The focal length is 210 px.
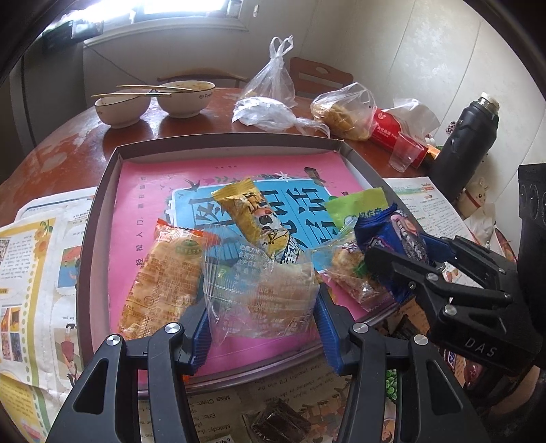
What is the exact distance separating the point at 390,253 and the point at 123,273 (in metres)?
0.182

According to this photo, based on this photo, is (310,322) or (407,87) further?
(407,87)

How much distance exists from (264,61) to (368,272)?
1.295 metres

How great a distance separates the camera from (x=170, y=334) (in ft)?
0.228

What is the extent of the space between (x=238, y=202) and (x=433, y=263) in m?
0.162

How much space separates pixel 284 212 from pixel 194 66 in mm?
1161

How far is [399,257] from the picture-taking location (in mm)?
110

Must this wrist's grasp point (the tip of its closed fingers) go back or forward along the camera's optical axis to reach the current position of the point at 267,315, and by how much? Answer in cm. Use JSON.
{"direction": "back", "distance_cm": 3.9}

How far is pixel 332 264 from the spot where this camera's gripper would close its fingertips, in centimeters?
5.1

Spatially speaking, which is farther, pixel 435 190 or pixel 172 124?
pixel 435 190

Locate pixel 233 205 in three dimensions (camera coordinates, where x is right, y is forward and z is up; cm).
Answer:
(-2.4, 13.8, 1.8)

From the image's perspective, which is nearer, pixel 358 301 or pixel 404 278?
pixel 404 278

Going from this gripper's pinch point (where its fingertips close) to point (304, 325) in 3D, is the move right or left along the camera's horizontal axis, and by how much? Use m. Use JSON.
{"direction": "right", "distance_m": 0.019}

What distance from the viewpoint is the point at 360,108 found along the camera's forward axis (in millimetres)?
366

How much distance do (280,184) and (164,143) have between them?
0.137m

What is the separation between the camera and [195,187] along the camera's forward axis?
19.3 centimetres

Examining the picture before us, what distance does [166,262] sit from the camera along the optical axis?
115 millimetres

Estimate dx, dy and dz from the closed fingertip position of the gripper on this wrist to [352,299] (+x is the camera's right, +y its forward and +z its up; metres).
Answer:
(0.066, 0.020, -0.017)

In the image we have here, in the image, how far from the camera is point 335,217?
204 mm

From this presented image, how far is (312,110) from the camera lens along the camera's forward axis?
408 mm

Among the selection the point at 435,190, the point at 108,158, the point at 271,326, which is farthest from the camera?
the point at 435,190

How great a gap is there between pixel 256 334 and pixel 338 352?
0.040 meters

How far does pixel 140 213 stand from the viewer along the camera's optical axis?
160 millimetres

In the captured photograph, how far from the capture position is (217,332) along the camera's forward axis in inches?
3.49

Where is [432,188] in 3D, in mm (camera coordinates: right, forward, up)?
(359, 351, 99)

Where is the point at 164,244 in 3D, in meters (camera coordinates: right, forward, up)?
(-0.066, 0.121, -0.007)

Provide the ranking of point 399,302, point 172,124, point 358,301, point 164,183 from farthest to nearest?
1. point 172,124
2. point 164,183
3. point 358,301
4. point 399,302
